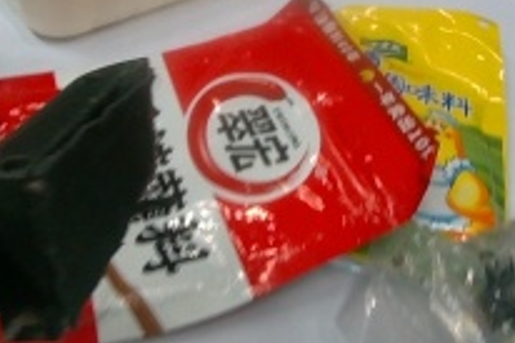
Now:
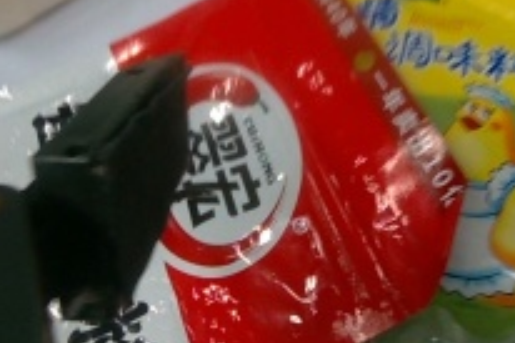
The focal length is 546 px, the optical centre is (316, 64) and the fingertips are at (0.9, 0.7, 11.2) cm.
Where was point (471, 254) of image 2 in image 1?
[434, 204]
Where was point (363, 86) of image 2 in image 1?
[366, 91]
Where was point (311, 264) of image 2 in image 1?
[327, 196]
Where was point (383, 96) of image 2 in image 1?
[380, 96]
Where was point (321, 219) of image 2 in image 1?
[334, 171]
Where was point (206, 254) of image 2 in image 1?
[247, 189]
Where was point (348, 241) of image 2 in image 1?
[355, 183]
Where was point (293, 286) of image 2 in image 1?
[314, 211]
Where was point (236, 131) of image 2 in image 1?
[267, 116]
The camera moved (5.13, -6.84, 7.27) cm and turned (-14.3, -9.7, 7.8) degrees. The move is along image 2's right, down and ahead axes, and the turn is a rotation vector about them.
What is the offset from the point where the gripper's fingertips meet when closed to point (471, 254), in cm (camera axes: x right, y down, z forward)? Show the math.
Match in image 1: (434, 204)
Lens distortion: small
With the camera's turn undone = (434, 204) rotated by (14.3, 9.7, -7.8) degrees = (540, 45)
Parallax in y = 45 - 254 = -209 px
Pixels from centre = 45 - 64 = -19 px
Depth = (focal length × move down - pixels from centre × move ahead) / parallax = (546 × (-6.84) - (-19) × 7.27) / (-209) = (-3734.64 - (-138.13)) / (-209) = -3596.51 / (-209) = 17.2 cm
Right of the camera = (x - centre x) × depth / focal length = (471 - 316) × 17.2 / 546 = 4.9 cm
Down from the camera = (y - centre y) × depth / focal length = (254 - 64) × 17.2 / 546 = 6.0 cm
From the fingertips = (right, down, depth) - fingertips = (4.9, 6.0, 17.2) - (0.9, 0.7, 11.2) = (4.0, 5.3, 6.0) cm
Is that point where the fingertips would close? no
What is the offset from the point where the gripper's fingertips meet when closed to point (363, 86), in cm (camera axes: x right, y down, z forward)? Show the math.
Match in image 1: (366, 91)
Lens distortion: small
With the camera's turn undone = (366, 91) rotated by (14.3, 9.7, -7.8) degrees = (458, -62)
Parallax in y = -62 - 86 = -148 px
Pixels from centre = -62 - 64 = -126 px
Depth = (focal length × move down - pixels from centre × move ahead) / parallax = (546 × (-6.84) - (-126) × 7.27) / (-148) = (-3734.64 - (-916.02)) / (-148) = -2818.62 / (-148) = 19.0 cm
Right of the camera = (x - centre x) × depth / focal length = (363 - 316) × 19.0 / 546 = 1.6 cm
Down from the camera = (y - centre y) × depth / focal length = (86 - 64) × 19.0 / 546 = 0.8 cm
From the fingertips = (right, down, depth) - fingertips = (1.6, 0.8, 19.0) - (0.9, 0.7, 11.2) = (0.7, 0.1, 7.8) cm
Is that point where the fingertips would close? no
